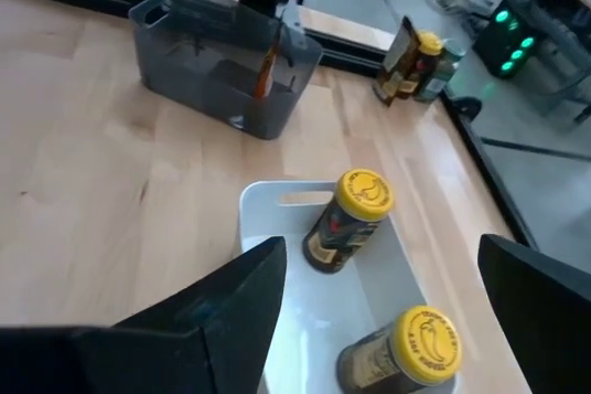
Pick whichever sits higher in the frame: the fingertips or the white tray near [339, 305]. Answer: the fingertips
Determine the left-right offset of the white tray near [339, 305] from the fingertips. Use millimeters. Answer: 15 left
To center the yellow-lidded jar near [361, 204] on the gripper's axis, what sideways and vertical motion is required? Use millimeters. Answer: 4 right, 54 down
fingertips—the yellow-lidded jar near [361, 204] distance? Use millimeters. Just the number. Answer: 178
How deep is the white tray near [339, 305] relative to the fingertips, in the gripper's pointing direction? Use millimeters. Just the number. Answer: 190
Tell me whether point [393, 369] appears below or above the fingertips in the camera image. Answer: below
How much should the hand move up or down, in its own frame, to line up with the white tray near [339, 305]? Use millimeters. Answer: 168 down
